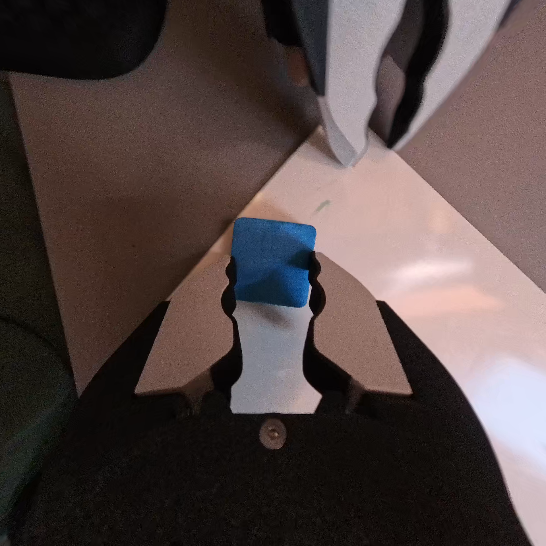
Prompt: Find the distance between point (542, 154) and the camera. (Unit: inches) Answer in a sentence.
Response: Point (542, 154) lies at roughly 5.6 inches from the camera.

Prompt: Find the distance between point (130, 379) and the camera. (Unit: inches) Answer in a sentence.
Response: Point (130, 379) lies at roughly 2.5 inches from the camera.

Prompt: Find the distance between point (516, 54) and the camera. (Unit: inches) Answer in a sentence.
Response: Point (516, 54) lies at roughly 5.5 inches from the camera.

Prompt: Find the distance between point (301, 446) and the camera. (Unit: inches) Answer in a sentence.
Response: Point (301, 446) lies at roughly 1.9 inches from the camera.

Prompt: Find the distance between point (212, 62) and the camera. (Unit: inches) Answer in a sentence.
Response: Point (212, 62) lies at roughly 5.9 inches from the camera.

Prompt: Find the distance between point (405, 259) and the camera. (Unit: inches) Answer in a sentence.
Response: Point (405, 259) lies at roughly 6.0 inches from the camera.

